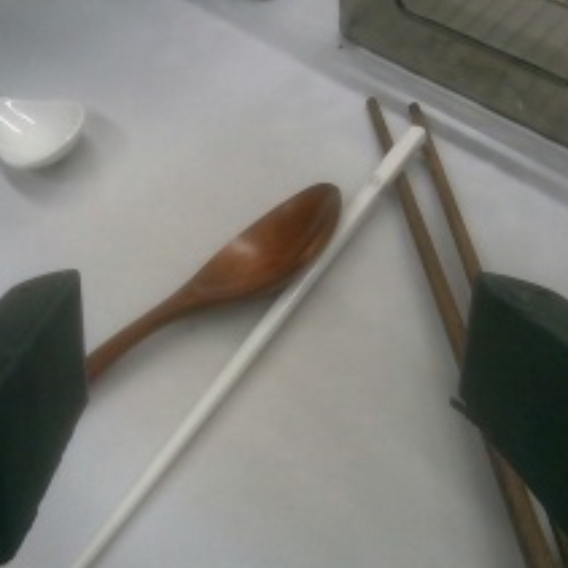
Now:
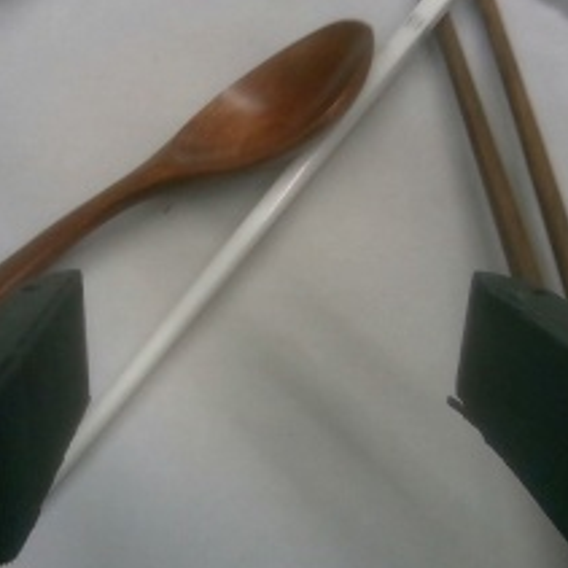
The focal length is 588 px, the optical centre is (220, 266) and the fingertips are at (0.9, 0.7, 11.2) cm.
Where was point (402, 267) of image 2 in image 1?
[375, 368]
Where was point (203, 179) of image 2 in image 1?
[218, 305]
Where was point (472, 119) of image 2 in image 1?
[424, 251]
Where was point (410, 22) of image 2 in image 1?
[371, 181]
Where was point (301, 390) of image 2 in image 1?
[298, 469]
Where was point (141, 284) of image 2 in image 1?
[172, 389]
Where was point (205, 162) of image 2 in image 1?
[219, 292]
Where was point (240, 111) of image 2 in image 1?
[246, 253]
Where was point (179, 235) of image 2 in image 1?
[201, 349]
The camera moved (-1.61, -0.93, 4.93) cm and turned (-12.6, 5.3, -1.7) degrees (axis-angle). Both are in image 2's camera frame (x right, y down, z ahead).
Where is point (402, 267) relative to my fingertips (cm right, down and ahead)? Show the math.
Same point in image 1: (375, 368)
Lens distortion: small
Without the rotation = (375, 368) rotated by (12.6, -5.3, 1.7) degrees = (315, 240)
Shift in x = 315 − 402 = -87 px
Pixels from centre = 315 − 220 = 95 px
Depth = (focal length × move right − pixels from centre × move ahead) ÷ shift = (588 × (-1.61) − 95 × 4.93) ÷ (-87) = (-946.68 − 468.35) ÷ (-87) = -1415.03 ÷ (-87) = 16.3 cm
Right of the camera = (x − centre x) × depth ÷ focal length = (402 − 220) × 16.3 ÷ 588 = 5.0 cm
Down from the camera = (y − centre y) × depth ÷ focal length = (267 − 266) × 16.3 ÷ 588 = 0.0 cm
Offset = (right, down, depth) − fingertips = (5.0, 0.0, 16.3) − (0.9, 0.7, 11.2) = (4.1, -0.7, 5.1) cm
Between the fingers? no
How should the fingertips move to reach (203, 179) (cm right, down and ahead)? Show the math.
Same point in image 1: (218, 305)
Lens distortion: small
Without the rotation = (218, 305) rotated by (12.6, -5.3, 1.7) degrees = (164, 174)
Shift in x = 164 − 203 = -39 px
Pixels from centre = 164 − 220 = -56 px
Depth = (focal length × move right − pixels from centre × move ahead) ÷ shift = (588 × (-1.61) − (-56) × 4.93) ÷ (-39) = (-946.68 − (-276.08)) ÷ (-39) = -670.6 ÷ (-39) = 17.2 cm
Right of the camera = (x − centre x) × depth ÷ focal length = (203 − 220) × 17.2 ÷ 588 = -0.5 cm
Down from the camera = (y − centre y) × depth ÷ focal length = (179 − 266) × 17.2 ÷ 588 = -2.5 cm
Offset = (right, down, depth) − fingertips = (-0.5, -2.5, 17.2) − (0.9, 0.7, 11.2) = (-1.4, -3.2, 6.0) cm
Between the fingers? no
